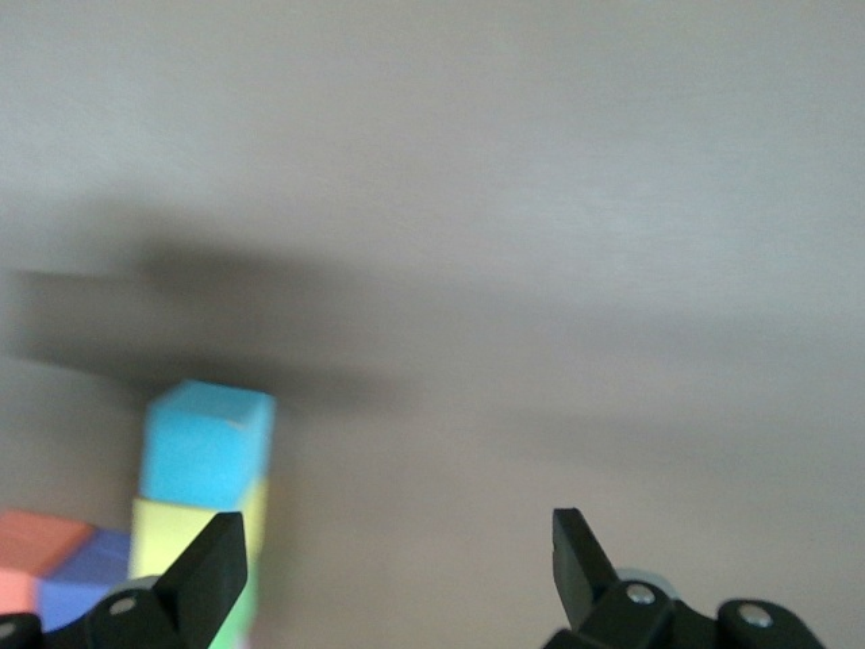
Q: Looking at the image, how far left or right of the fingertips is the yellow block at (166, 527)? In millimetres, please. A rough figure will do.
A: 158 mm to the left
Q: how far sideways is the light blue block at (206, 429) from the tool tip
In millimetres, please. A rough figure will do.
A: 129 mm to the left
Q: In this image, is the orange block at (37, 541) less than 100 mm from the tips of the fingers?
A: No
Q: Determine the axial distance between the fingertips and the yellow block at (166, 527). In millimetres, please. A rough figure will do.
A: 158 mm
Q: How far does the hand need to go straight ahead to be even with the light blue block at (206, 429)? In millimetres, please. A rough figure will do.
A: 157 mm
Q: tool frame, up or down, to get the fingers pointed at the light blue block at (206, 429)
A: Down
